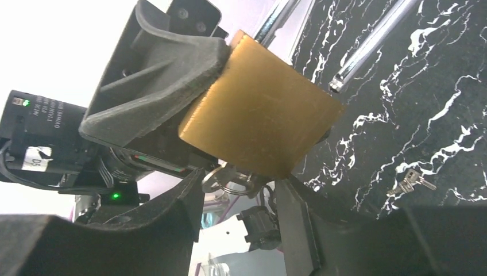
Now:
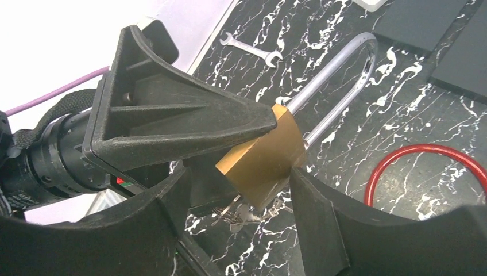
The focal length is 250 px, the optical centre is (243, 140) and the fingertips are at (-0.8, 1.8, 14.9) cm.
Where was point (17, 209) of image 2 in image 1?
[123, 181]
